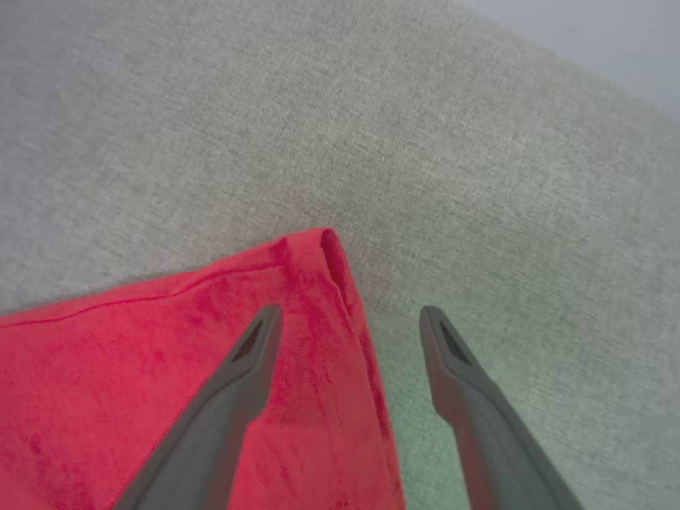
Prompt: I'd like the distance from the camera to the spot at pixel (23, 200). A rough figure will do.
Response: I'd estimate 13 cm.

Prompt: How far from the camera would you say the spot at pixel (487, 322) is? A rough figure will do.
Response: That's 13 cm.

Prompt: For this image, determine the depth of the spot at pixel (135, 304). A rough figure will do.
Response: Close to 13 cm.

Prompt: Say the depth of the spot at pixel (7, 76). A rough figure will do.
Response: I'd estimate 13 cm.

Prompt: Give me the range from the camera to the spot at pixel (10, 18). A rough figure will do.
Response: Roughly 14 cm.

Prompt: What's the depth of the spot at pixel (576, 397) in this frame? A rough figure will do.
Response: The camera is 13 cm from the spot at pixel (576, 397).

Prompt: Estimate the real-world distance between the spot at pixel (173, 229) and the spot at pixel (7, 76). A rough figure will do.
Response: approx 9 cm

